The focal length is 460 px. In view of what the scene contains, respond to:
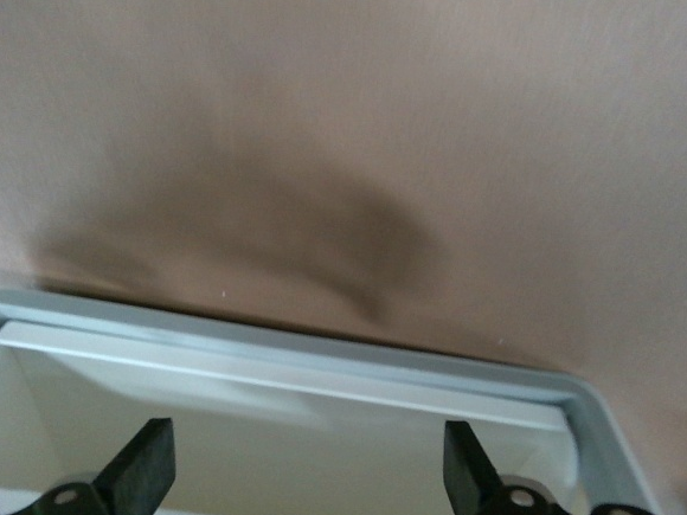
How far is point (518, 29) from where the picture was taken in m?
0.132

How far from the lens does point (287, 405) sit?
198 millimetres

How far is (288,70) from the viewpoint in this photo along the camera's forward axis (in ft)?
0.472

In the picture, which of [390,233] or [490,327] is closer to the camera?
[390,233]

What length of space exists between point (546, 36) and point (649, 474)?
251mm

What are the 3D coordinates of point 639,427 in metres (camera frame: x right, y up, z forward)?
(0.152, -0.088, 0.233)

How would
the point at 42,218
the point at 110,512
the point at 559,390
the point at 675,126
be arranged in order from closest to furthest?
the point at 110,512 < the point at 675,126 < the point at 42,218 < the point at 559,390

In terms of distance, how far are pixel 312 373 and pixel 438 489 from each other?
98mm

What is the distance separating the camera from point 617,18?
129mm

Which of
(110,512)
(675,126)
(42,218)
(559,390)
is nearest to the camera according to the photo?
(110,512)

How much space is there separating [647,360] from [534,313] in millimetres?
61

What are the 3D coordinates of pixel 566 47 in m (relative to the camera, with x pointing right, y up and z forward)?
(0.064, 0.060, 0.134)

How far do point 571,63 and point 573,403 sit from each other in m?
0.147

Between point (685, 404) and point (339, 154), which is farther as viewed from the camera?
point (685, 404)

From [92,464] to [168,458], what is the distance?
0.425ft

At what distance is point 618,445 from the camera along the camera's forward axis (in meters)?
0.195

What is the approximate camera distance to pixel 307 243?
182 millimetres

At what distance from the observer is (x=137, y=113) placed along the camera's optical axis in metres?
0.156

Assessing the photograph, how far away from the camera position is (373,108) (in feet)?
0.488

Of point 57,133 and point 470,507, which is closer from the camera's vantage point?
point 470,507

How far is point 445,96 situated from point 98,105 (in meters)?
0.115

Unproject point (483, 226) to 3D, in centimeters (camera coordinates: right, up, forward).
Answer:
(5.2, 1.1, 17.1)

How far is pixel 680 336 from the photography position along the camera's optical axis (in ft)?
0.640
